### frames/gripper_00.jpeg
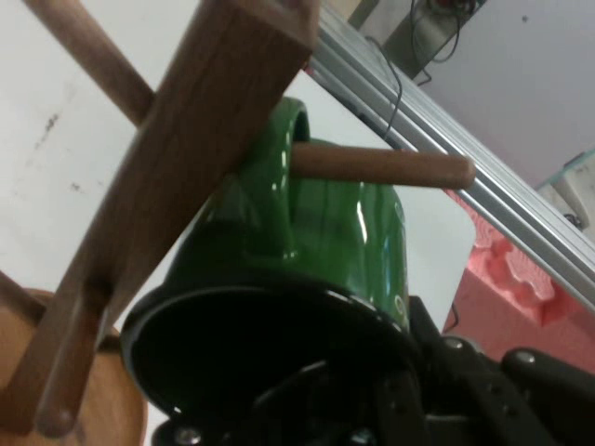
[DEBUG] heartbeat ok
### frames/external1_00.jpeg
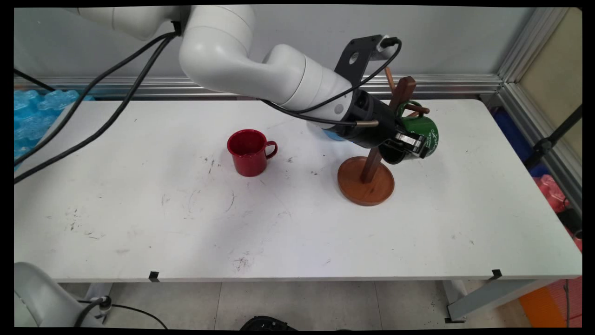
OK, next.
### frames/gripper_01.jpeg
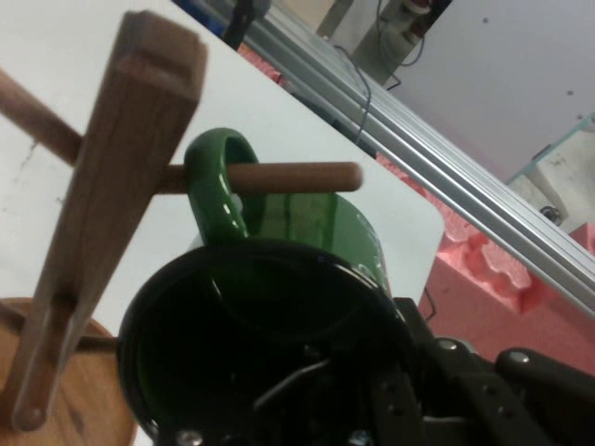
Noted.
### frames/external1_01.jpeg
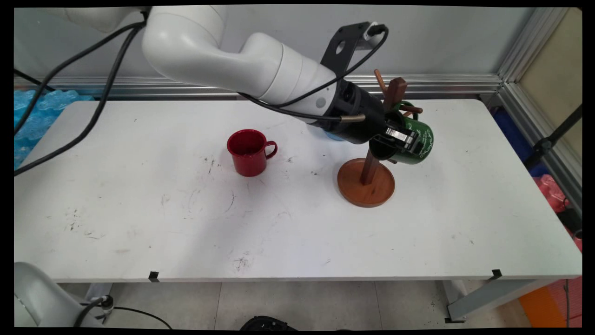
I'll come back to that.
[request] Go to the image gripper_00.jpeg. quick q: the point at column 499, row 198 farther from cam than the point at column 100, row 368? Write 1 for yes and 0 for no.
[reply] 1
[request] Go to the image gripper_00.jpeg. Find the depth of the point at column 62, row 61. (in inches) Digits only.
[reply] 19
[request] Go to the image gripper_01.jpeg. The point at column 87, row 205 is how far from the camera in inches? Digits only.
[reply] 7
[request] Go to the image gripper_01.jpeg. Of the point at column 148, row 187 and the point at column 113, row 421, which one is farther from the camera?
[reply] point at column 113, row 421
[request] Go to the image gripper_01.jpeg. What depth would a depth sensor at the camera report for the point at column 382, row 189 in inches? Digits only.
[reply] 26
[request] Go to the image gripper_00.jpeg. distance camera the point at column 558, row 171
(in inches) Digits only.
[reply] 39
